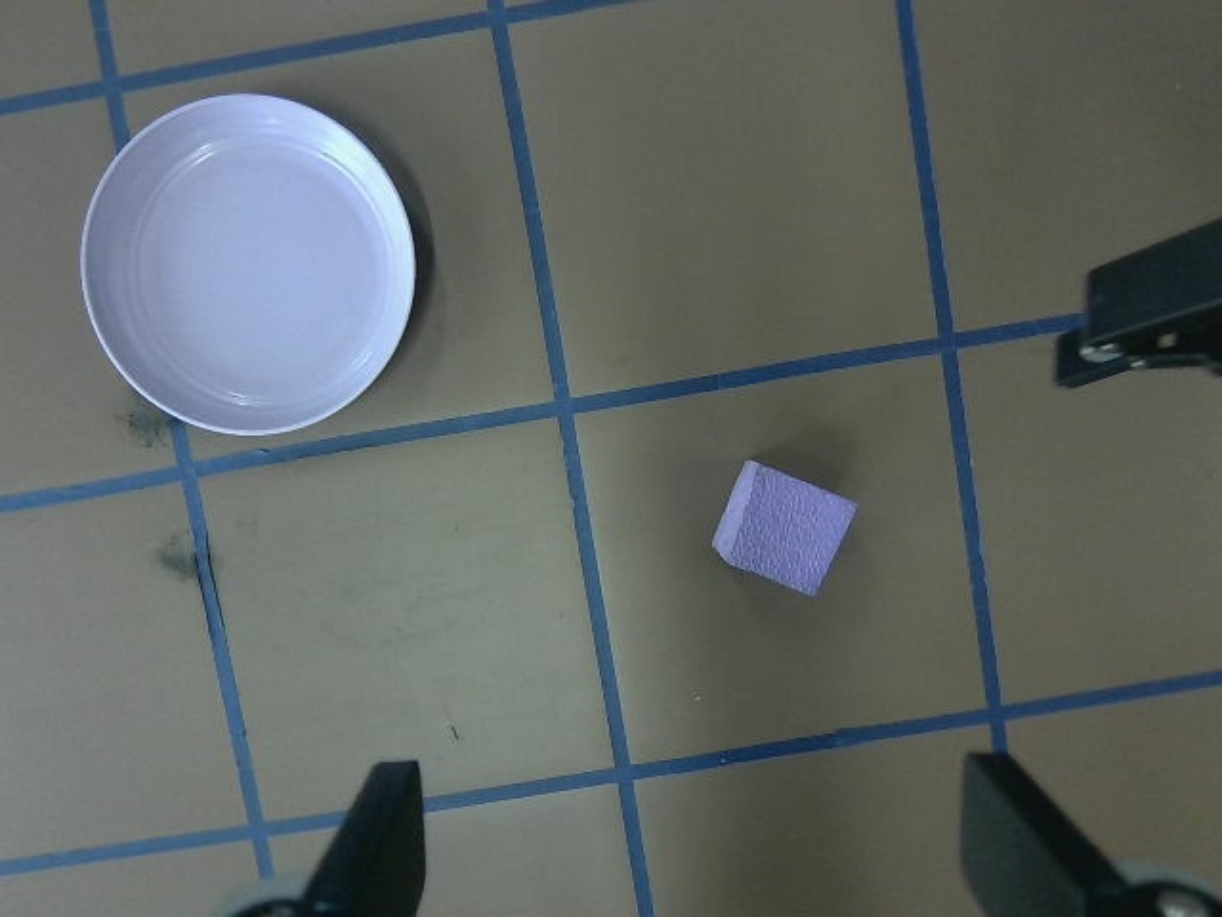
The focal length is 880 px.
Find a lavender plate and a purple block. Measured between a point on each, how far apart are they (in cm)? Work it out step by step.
Lavender plate: pixel (249, 260), depth: about 54.1 cm
Purple block: pixel (785, 530), depth: about 49.2 cm
Difference across the image: about 35.8 cm
Depth difference = 54.1 - 49.2 = 4.9 cm
Total distance = sqrt(difference across the image^2 + depth difference^2) = sqrt(35.8^2 + 4.9^2) = 36.1 cm
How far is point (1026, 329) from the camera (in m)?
0.54
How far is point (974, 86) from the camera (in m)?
0.53
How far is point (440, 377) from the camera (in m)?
0.55
